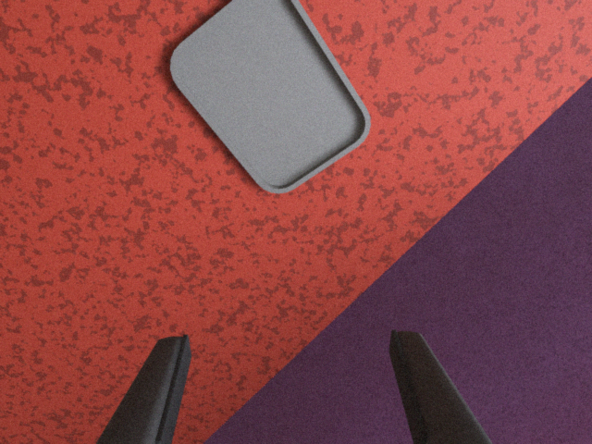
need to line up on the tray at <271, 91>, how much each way Left by 0.013 meters and up by 0.004 meters
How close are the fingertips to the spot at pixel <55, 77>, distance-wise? 0.357 meters
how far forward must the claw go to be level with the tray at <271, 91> 0.298 meters
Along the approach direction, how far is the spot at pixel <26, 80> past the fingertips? 0.296 meters
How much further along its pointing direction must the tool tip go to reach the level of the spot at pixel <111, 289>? 0.290 meters
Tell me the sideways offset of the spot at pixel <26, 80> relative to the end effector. Left by 0.222 meters
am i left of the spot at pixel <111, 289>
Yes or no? No
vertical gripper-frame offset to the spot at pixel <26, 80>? Up by 0.014 meters
